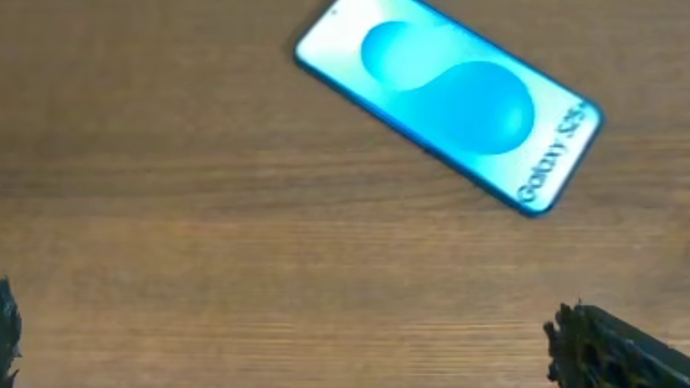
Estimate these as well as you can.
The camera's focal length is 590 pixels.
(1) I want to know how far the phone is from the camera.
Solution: Estimated at 31.2 cm.
